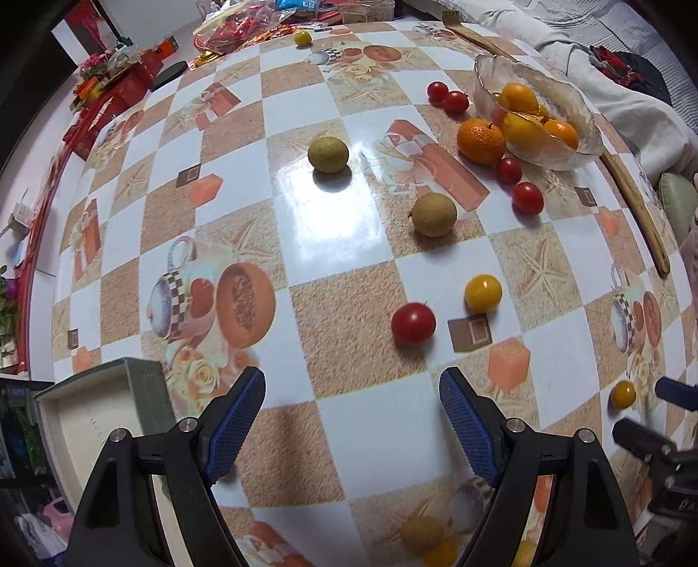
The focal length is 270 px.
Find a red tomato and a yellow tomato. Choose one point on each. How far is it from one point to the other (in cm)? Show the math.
Red tomato: at (412, 324), depth ≈ 12.7 cm
Yellow tomato: at (483, 293), depth ≈ 13.1 cm
Difference across the image ≈ 4.3 cm
Depth difference = 13.1 - 12.7 = 0.4 cm
Total distance = sqrt(difference across the image^2 + depth difference^2) = sqrt(4.3^2 + 0.4^2) = 4.3 cm
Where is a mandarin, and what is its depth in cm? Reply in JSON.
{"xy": [481, 141], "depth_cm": 14.4}
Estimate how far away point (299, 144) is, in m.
0.180
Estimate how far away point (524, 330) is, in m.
0.140
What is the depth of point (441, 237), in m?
0.156
